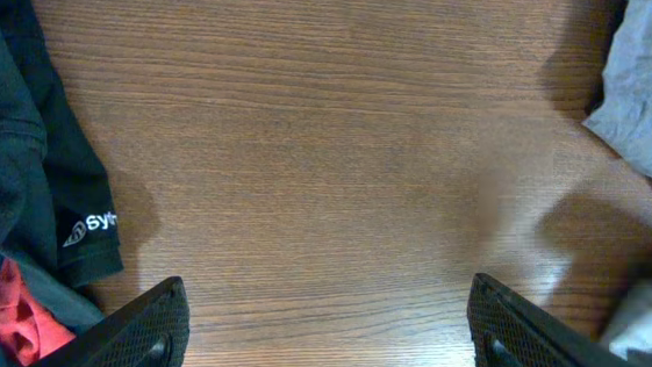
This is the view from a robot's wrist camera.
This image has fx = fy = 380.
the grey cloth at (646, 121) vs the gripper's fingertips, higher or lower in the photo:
higher
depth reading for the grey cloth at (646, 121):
11 inches
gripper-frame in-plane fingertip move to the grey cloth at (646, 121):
9 inches to the right and 1 inch down
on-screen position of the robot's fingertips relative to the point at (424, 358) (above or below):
above
